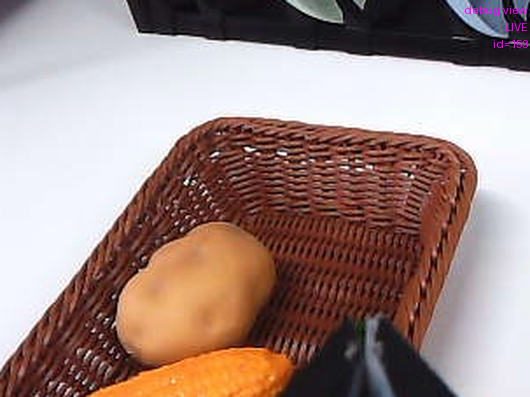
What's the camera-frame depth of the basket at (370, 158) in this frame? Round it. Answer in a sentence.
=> Seen from the camera, the basket at (370, 158) lies at a depth of 46 centimetres.
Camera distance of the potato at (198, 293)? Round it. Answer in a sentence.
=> In this image, the depth of the potato at (198, 293) is roughly 40 centimetres.
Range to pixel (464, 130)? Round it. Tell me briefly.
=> Along the camera's viewing axis, pixel (464, 130) is 55 centimetres out.
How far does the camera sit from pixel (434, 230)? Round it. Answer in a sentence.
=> The estimated depth of pixel (434, 230) from the camera is 41 centimetres.
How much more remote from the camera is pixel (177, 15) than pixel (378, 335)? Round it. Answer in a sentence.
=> In this image, pixel (177, 15) is behind pixel (378, 335) by roughly 59 centimetres.
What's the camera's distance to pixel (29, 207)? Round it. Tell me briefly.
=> The depth at pixel (29, 207) is 59 centimetres.
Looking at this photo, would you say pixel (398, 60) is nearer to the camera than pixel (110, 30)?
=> yes
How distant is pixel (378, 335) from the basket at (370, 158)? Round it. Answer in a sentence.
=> The actual distance between the basket at (370, 158) and pixel (378, 335) is close to 35 centimetres.
